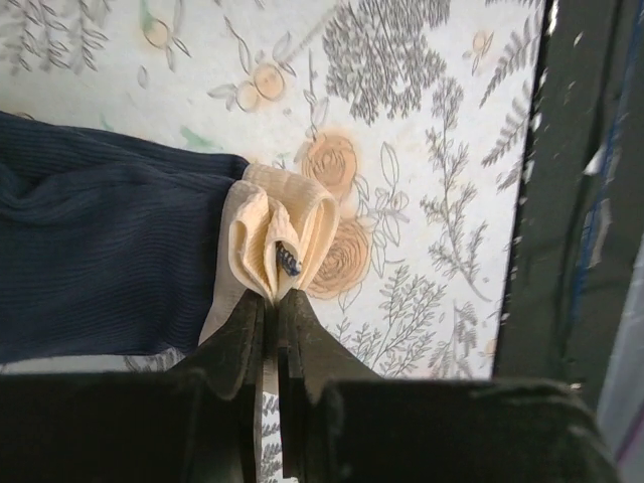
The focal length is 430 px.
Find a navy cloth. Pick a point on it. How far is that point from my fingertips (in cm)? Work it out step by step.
Where the fingertips would meet: at (278, 300), depth: about 14.9 cm
Navy cloth: at (38, 226), depth: about 13.1 cm
Ahead = object depth - fingertip depth = 13.1 - 14.9 = -1.8 cm
Right of the fingertips: about -7.3 cm
Down from the fingertips: about -2.5 cm
Distance = sqrt(ahead^2 + right^2 + down^2) = sqrt((-1.8)^2 + (-7.3)^2 + (-2.5)^2) = 7.9 cm
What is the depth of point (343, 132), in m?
0.18
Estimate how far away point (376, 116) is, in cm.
18.3
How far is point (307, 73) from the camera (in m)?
0.17
